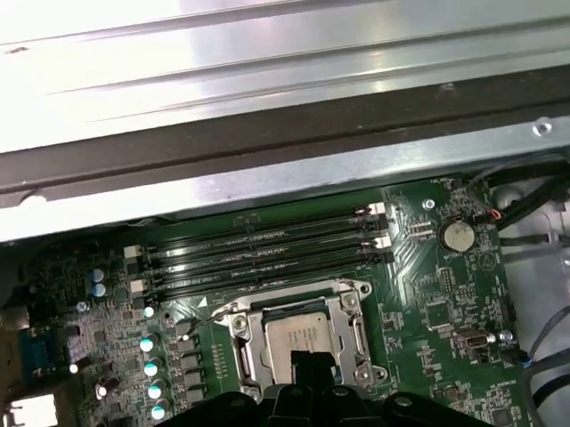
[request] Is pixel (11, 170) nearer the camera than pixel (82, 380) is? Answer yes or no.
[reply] yes
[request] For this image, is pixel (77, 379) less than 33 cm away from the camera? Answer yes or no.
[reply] yes
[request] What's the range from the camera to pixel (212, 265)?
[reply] 22.1 cm
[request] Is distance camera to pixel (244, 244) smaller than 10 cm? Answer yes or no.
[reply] no
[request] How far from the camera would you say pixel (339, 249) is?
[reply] 22.5 cm
